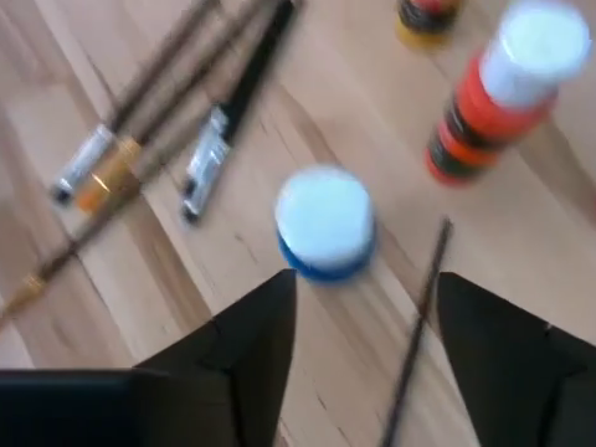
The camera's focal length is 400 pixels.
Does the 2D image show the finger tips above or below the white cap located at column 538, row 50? Below.
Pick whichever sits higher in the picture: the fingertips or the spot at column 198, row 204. The spot at column 198, row 204.
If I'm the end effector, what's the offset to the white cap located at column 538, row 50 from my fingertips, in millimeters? Right by 52 millimetres; up by 65 millimetres; forward by 36 millimetres.
